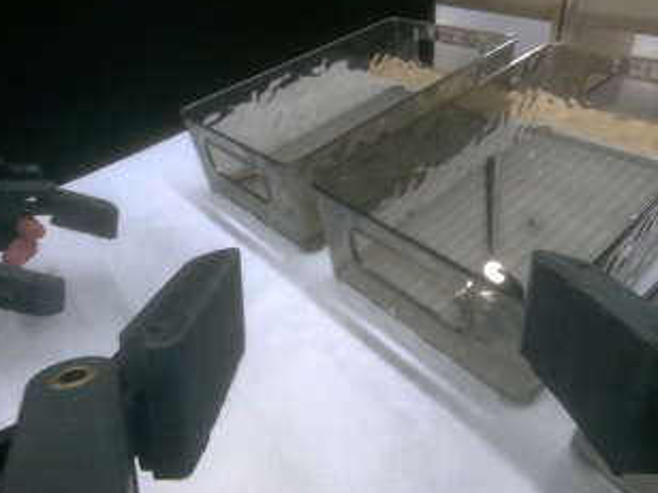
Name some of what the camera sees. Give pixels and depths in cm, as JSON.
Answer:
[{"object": "spoon", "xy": [490, 248], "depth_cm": 31.5}]

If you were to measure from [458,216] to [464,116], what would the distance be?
0.076 meters

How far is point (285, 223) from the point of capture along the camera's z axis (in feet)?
1.125

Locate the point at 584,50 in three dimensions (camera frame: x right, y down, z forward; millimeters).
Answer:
(202, -156, 360)

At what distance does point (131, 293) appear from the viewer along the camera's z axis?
0.339 m

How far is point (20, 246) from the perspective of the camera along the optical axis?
30.7 cm

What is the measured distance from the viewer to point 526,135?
0.417m

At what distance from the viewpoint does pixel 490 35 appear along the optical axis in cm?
42.3

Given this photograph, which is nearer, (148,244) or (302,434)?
(302,434)

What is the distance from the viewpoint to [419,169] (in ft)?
1.116

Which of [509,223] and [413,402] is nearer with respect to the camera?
[413,402]

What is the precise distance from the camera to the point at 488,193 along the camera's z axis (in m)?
0.361

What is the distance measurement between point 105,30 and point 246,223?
266 mm

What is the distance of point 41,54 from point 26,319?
270 mm

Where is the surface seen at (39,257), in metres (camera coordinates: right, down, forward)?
(-0.240, 0.009, 0.390)

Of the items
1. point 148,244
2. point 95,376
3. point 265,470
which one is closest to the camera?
point 95,376

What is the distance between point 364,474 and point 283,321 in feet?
0.361

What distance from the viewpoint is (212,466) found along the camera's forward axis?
232mm
